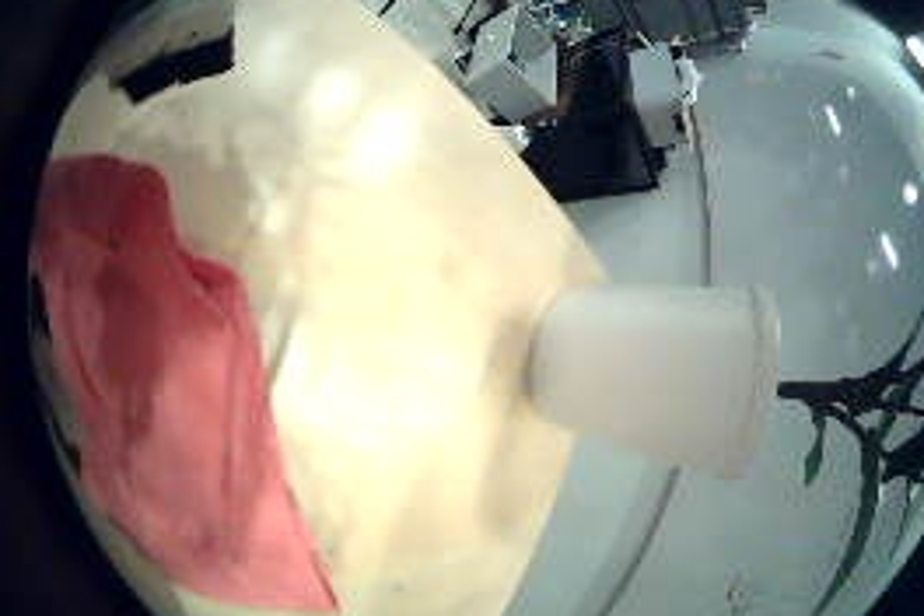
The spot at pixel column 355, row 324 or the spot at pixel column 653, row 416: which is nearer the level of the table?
The spot at pixel column 355, row 324
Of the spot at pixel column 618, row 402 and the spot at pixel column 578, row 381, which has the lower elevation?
The spot at pixel column 578, row 381
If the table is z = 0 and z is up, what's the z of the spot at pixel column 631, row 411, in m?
0.106 m
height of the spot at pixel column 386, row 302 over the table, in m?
0.000 m
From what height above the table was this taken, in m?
0.152 m
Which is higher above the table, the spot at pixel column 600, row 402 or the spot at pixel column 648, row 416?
The spot at pixel column 648, row 416
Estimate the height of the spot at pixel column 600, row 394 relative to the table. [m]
0.079 m
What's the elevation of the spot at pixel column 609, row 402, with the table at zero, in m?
0.087 m
